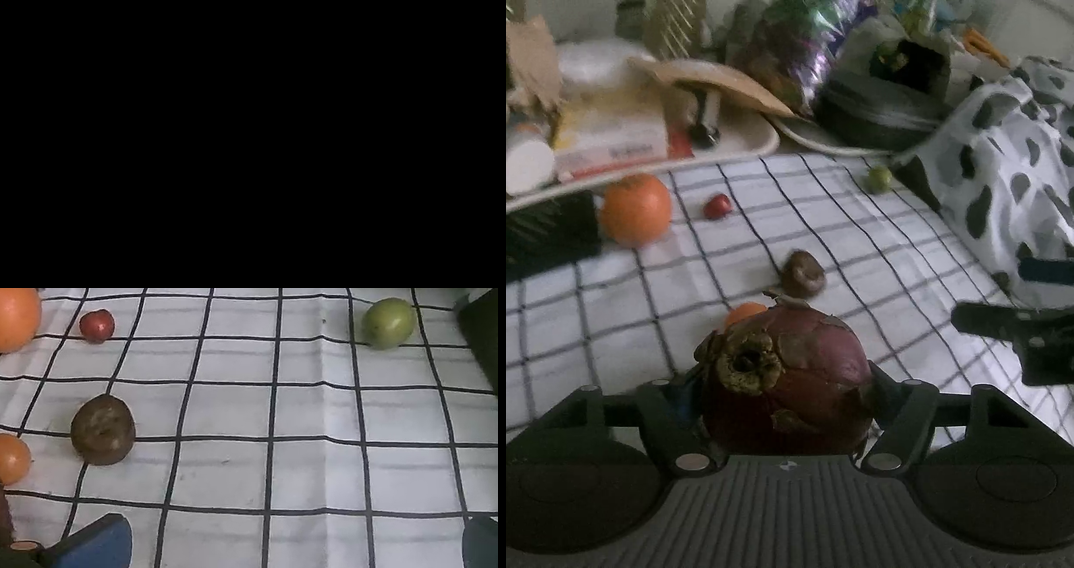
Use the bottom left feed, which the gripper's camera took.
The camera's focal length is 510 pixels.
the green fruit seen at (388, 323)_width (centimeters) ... 3
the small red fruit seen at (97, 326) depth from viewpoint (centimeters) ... 29
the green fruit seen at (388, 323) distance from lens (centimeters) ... 28
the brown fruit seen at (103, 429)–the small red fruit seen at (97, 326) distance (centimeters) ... 9
